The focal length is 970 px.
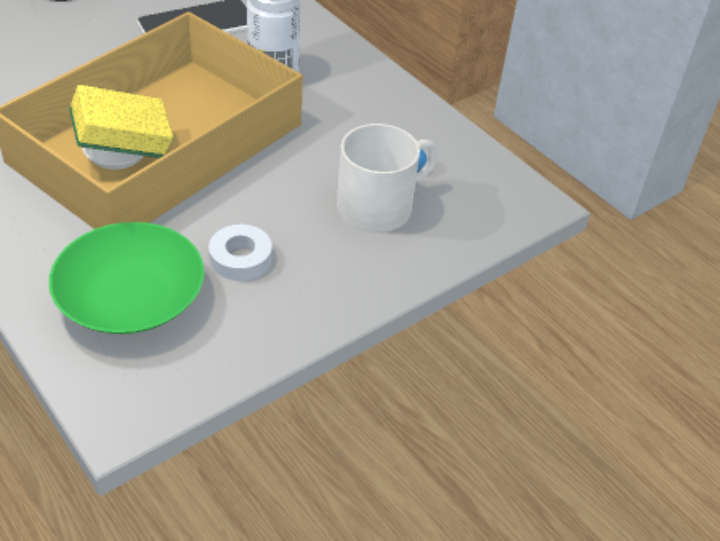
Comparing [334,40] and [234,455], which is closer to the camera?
[334,40]

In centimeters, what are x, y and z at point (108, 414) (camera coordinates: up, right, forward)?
(-13.4, -23.4, 89.7)

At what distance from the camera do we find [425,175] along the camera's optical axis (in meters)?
1.13

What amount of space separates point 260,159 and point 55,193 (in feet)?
0.80

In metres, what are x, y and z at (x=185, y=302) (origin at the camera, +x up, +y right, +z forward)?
(-0.032, -0.176, 0.973)

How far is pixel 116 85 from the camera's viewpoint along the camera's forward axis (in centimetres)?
120.8

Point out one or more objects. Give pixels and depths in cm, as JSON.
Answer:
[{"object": "sponge", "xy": [119, 122], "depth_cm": 107.8}, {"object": "jar", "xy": [275, 20], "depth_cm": 118.6}, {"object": "mug", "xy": [380, 191], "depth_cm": 104.9}]

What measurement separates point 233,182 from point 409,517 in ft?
3.26

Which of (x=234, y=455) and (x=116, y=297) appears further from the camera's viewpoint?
(x=234, y=455)

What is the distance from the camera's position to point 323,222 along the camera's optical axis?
1098 mm

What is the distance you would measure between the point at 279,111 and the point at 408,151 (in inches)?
7.02

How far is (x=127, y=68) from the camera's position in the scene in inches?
47.57

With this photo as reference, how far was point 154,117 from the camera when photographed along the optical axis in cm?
111.4

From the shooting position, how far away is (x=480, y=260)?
107.2 centimetres

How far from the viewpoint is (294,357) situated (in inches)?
37.78

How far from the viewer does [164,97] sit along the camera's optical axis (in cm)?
123.7

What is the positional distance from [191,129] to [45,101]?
175 millimetres
